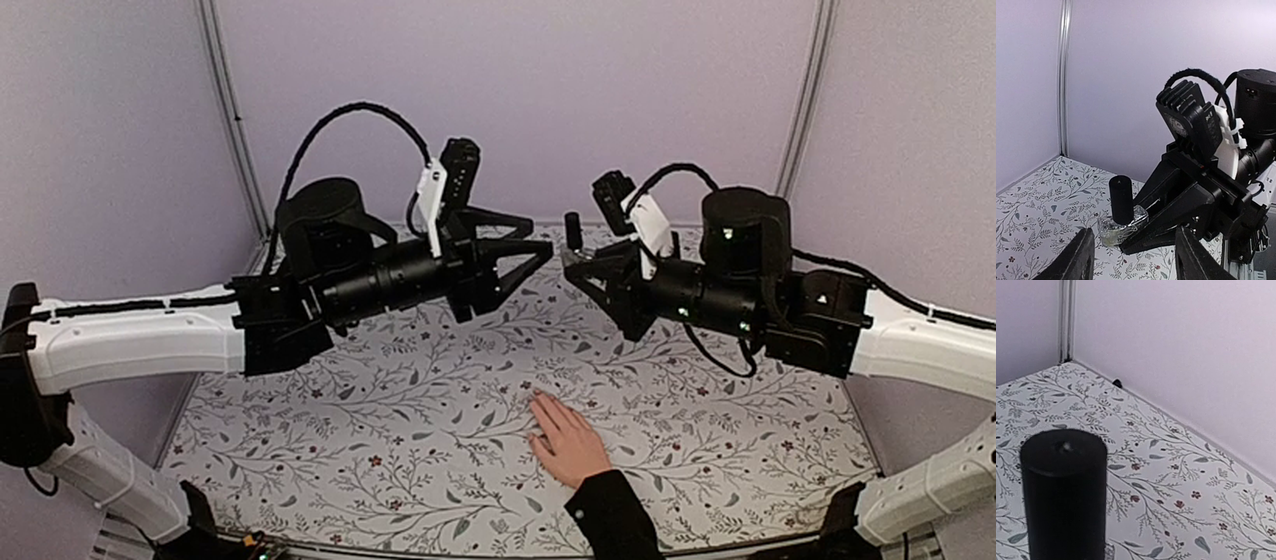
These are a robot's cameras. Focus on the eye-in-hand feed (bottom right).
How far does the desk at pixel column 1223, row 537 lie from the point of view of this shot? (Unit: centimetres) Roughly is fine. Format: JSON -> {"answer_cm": 48}
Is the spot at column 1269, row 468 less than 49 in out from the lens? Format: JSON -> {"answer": true}
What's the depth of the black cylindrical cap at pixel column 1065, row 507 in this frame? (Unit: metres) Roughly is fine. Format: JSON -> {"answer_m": 0.05}
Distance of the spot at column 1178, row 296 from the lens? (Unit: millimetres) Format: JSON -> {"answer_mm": 632}
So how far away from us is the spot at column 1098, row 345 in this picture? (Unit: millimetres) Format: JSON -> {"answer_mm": 834}
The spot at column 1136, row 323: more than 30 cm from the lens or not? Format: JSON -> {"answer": true}
